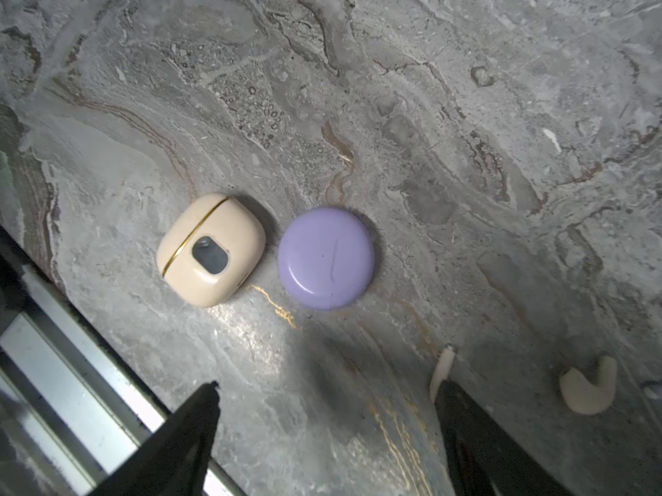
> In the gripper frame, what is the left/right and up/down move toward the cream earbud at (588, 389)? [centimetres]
right: 11.8 cm and down: 2.5 cm
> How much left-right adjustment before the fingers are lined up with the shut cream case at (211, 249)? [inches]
left: 2.2 in
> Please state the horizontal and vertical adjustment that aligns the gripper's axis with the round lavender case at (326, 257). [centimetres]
right: 0.1 cm and up: 2.1 cm
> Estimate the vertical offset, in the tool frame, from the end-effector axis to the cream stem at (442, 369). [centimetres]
down: 2.9 cm
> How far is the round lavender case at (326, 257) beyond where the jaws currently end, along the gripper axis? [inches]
~2.1 in
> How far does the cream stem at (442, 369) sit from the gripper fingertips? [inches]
~2.9 in
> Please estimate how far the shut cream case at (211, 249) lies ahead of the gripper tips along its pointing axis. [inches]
~2.4 in
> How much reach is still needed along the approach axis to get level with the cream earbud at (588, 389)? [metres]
~0.021 m
